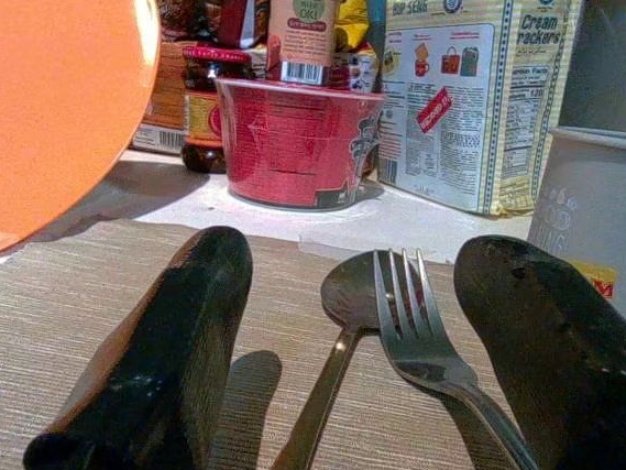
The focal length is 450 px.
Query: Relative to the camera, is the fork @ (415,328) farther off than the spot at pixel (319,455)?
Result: yes
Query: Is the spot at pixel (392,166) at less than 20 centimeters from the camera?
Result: no
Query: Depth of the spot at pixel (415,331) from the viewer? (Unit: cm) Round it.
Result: 15 centimeters
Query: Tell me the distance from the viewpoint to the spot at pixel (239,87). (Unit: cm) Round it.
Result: 29 centimeters
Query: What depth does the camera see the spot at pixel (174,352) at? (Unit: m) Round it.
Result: 0.06 meters
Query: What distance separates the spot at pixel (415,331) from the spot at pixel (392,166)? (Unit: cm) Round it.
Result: 27 centimeters
